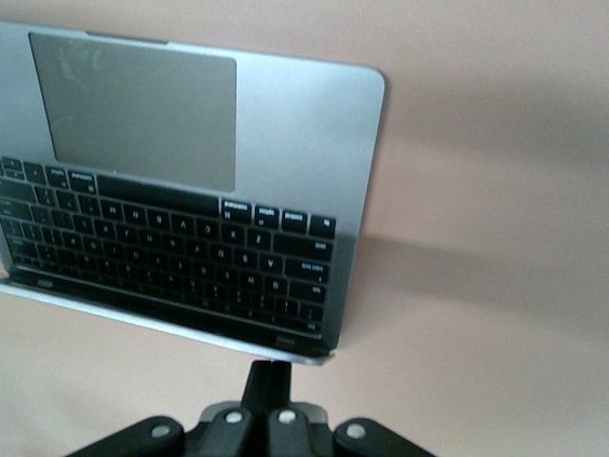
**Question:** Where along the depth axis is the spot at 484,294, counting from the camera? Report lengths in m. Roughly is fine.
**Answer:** 0.28

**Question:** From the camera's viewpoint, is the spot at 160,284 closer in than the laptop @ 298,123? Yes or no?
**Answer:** no

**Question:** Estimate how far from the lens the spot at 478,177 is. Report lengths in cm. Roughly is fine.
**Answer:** 25

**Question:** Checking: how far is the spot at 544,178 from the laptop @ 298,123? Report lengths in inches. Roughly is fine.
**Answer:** 6

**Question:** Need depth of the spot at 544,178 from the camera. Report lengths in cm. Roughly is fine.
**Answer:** 24

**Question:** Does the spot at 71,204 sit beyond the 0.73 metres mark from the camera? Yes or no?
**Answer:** no

